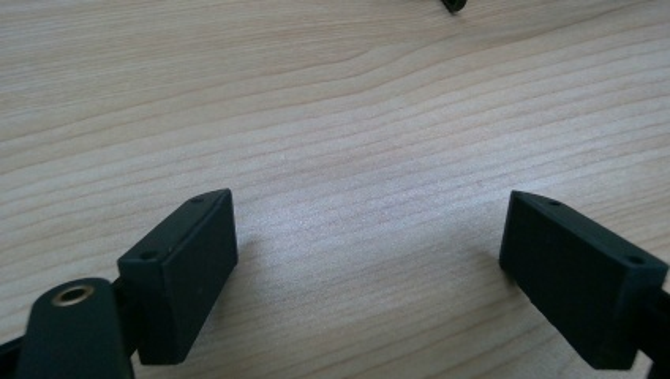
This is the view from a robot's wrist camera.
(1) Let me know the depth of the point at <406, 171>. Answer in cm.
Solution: Estimated at 11.7 cm.
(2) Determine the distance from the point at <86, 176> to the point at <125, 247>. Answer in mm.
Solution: Around 33 mm.
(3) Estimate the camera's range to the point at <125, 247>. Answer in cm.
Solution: 10.4 cm or so.
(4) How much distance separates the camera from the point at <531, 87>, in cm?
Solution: Close to 13.6 cm.
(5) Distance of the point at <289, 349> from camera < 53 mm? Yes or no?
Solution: No
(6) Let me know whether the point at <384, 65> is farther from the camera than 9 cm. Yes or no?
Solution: Yes
